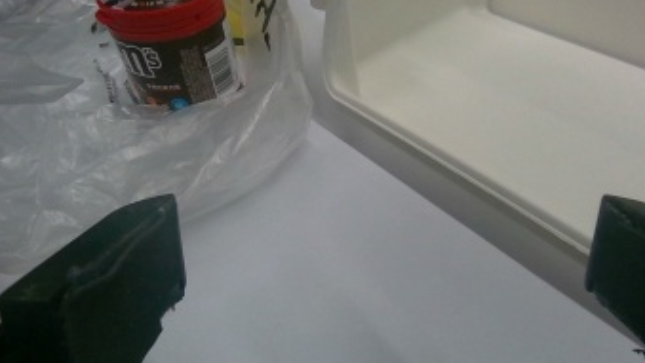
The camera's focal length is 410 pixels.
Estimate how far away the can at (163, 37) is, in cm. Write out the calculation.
Real size ≈ 5.9 cm
Edges: (118, 50), (224, 20)
Size in the image = √((224 − 118)² + (50 − 20)²) = 110 px
Depth = focal length × real size ÷ size in the image = 410 × 5.9 ÷ 110 = 22.0 cm
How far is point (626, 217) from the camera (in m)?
0.08
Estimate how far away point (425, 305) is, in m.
0.18
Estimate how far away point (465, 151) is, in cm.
23.6
